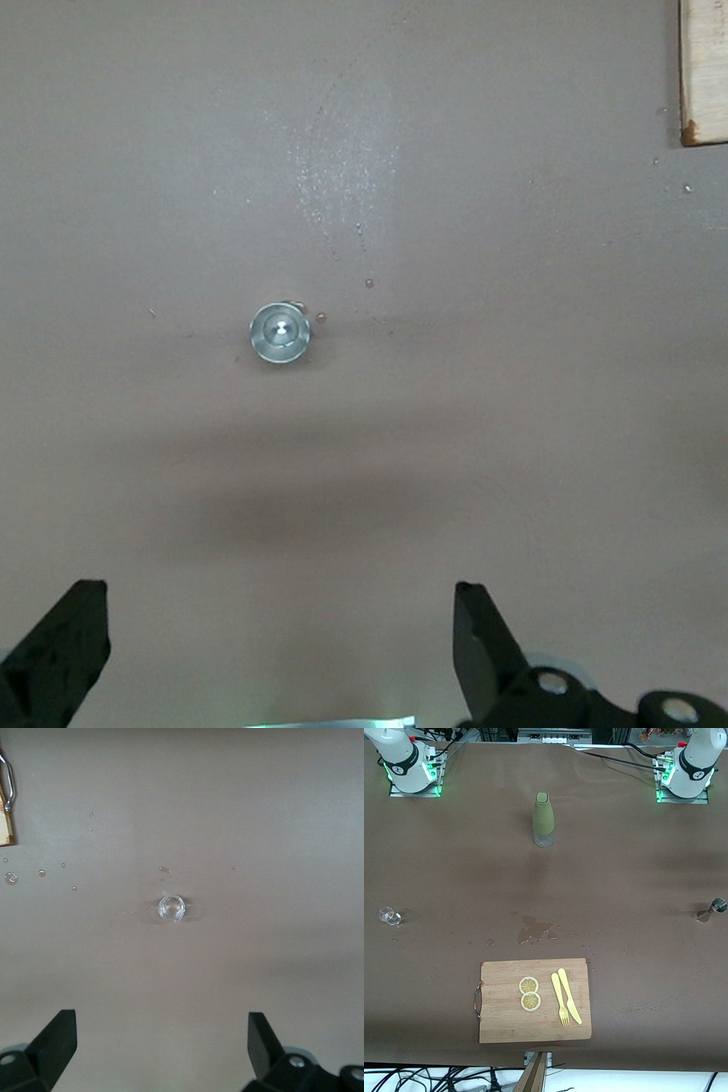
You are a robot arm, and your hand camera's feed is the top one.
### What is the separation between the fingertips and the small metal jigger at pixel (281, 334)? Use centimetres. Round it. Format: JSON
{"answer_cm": 32}

